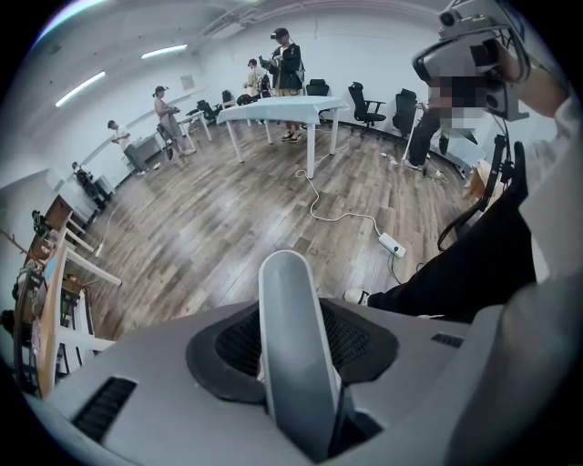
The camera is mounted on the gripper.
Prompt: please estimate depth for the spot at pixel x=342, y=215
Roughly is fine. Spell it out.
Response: One thousand one hundred forty-seven millimetres

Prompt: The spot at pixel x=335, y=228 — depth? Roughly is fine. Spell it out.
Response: One thousand sixty-nine millimetres

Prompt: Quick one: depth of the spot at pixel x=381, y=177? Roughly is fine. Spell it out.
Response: One thousand four hundred sixty-two millimetres

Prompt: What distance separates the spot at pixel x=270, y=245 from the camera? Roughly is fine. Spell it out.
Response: One thousand fifteen millimetres

